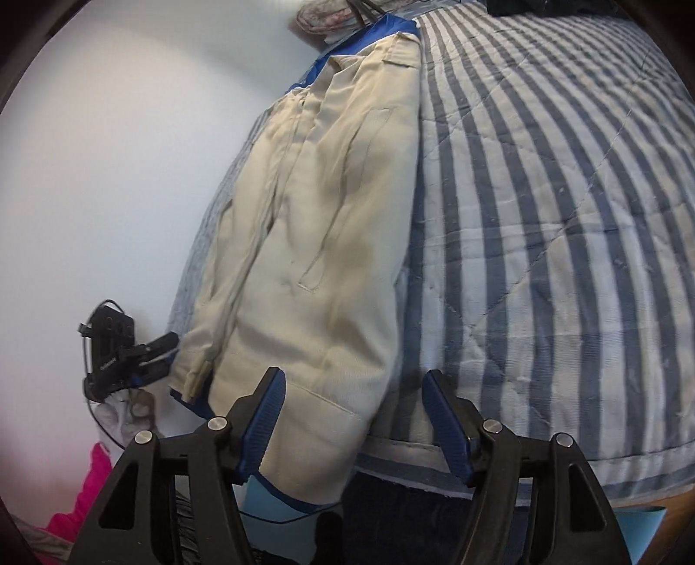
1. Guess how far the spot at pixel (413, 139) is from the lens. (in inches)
6.4 inches
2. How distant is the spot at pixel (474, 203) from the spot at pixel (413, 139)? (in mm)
74 millimetres
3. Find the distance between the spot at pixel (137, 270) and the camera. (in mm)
449 millimetres
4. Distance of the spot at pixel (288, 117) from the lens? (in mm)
327 millimetres
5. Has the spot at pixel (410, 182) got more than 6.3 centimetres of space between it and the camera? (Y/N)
Y
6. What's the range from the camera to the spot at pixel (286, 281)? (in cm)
18.8 centimetres
